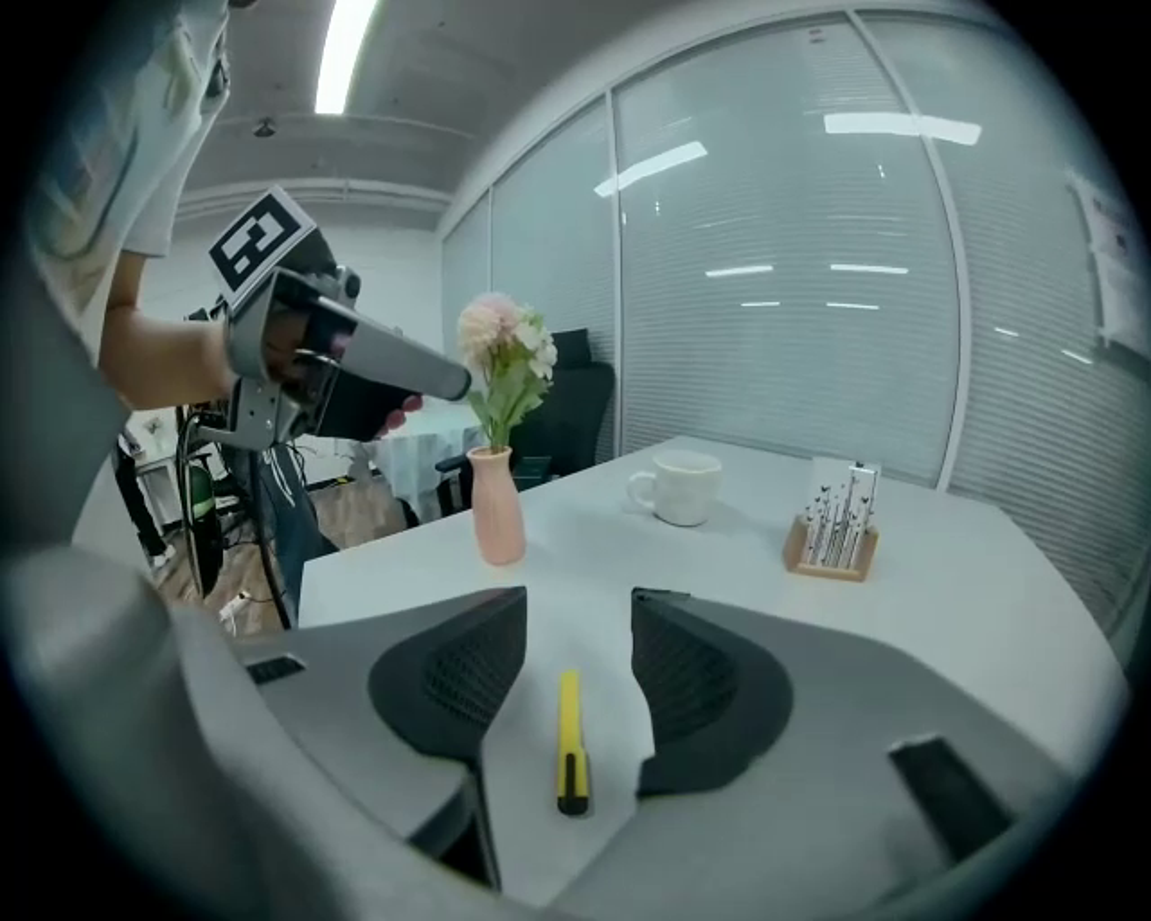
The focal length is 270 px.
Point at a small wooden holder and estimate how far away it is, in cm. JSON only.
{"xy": [794, 551], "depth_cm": 26.0}
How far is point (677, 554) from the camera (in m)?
0.311
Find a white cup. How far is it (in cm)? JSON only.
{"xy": [680, 490], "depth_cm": 35.2}
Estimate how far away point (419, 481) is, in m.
1.089
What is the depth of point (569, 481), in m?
0.546
